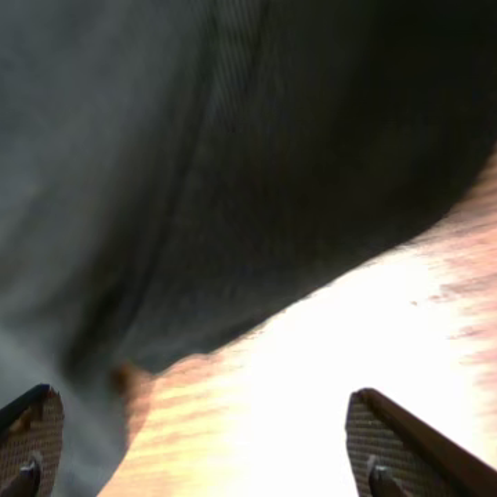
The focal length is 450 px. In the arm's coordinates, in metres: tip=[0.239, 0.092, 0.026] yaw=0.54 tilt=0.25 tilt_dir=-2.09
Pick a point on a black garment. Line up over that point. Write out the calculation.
Black garment: pixel (79, 174)
Going straight down, the gripper lands at: (233, 301)
Gap right in the picture ≈ -0.043 m
Gap up in the picture ≈ 0.034 m
Picture right, in the arm's axes = (cos(yaw), sin(yaw)) = (cos(0.54), sin(0.54)) = (0.858, 0.514)
Picture up, in the arm's axes = (-sin(yaw), cos(yaw)) = (-0.514, 0.858)
Move = gap right · picture right + gap up · picture up = -0.043 · (0.858, 0.514) + 0.034 · (-0.514, 0.858) = (-0.054, 0.007) m
Target = tip + move = (0.239, 0.092) + (-0.054, 0.007) = (0.185, 0.099) m
Length of the move = √((-0.054)² + 0.007²) = 0.054 m
Lined up before the move (within 0.02 m)? 0.054 ≥ 0.02, so no
